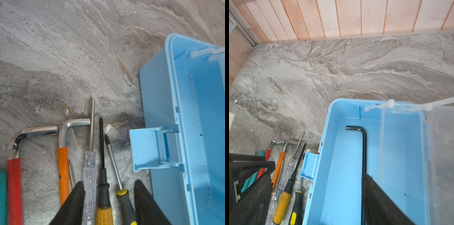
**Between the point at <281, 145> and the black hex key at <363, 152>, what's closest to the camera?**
the black hex key at <363, 152>

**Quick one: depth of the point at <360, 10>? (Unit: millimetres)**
404 mm

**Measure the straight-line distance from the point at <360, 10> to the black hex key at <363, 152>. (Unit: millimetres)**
392 mm

